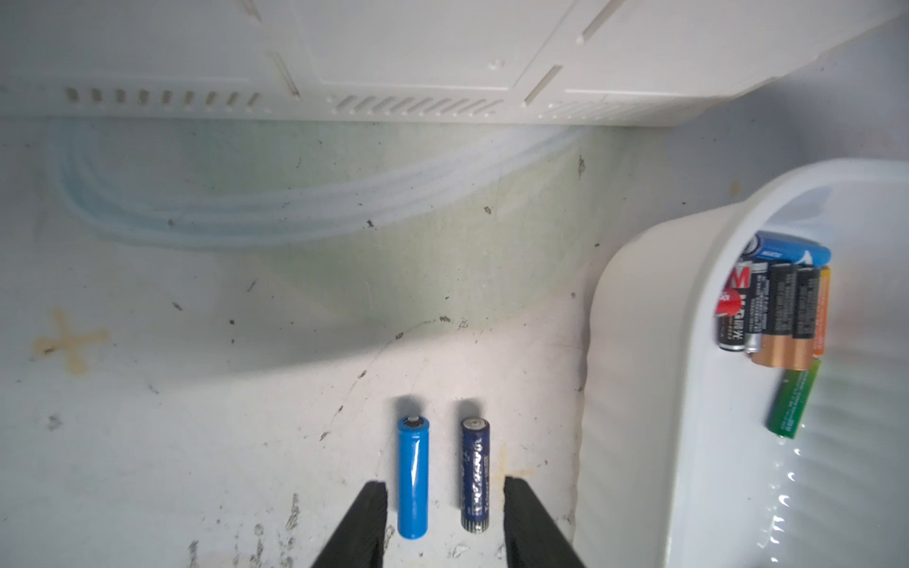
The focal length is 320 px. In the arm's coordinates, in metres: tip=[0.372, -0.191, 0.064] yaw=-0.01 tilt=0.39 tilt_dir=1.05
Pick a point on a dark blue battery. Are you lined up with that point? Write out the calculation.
Dark blue battery: pixel (475, 427)
Where the gripper would land: (423, 404)
Error right in the picture ≈ 0.021 m
Error up in the picture ≈ -0.008 m
Picture right, in the arm's axes = (cos(yaw), sin(yaw)) = (cos(-0.01), sin(-0.01)) = (1.000, -0.010)
Picture up, in the arm's axes = (-sin(yaw), cos(yaw)) = (0.010, 1.000)
Move = error right * picture right + error up * picture up = 0.021 * (1.000, -0.010) + (-0.008) * (0.010, 1.000) = (0.021, -0.008) m
Goal = tip + move = (0.372, -0.191) + (0.021, -0.008) = (0.393, -0.199) m
Length of the move = sqrt(0.021^2 + (-0.008)^2) = 0.022 m
Lined up (within 0.02 m)? 0.022 >= 0.02, so no
